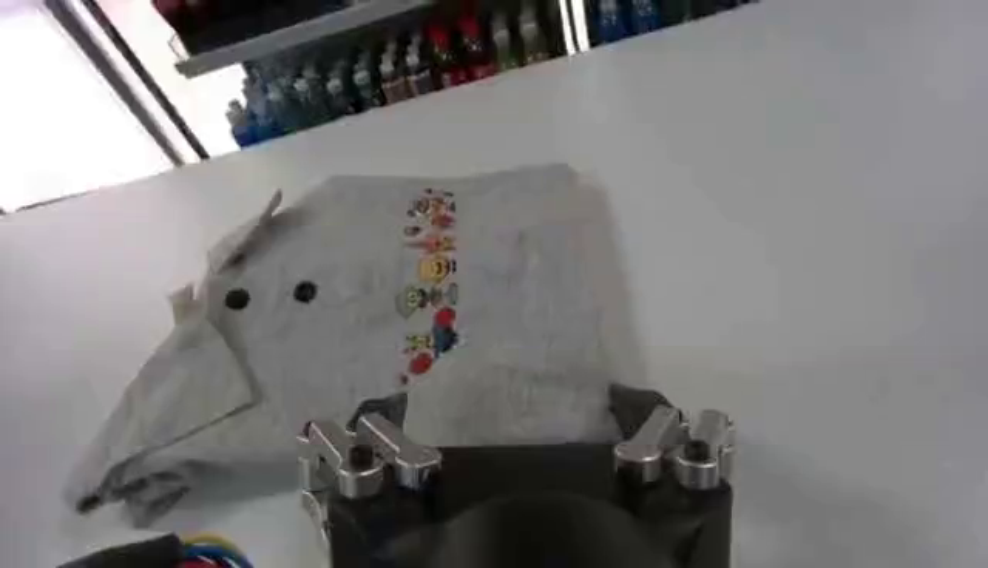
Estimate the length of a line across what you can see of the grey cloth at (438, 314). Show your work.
True span ≈ 25.4 cm
Opposite edges: (144, 366), (599, 286)
Span in pixels = √((599 - 144)² + (366 - 286)²) = 462 px
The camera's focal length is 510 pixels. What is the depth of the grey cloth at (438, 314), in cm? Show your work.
Depth = focal length × true span / span in pixels = 510 × 25.4 / 462 = 28.0 cm
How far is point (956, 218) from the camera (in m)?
0.26
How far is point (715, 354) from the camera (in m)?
0.24
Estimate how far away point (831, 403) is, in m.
0.21
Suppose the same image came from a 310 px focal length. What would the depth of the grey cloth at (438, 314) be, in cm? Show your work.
Depth = focal length × true span / span in pixels = 310 × 25.4 / 462 = 17.0 cm
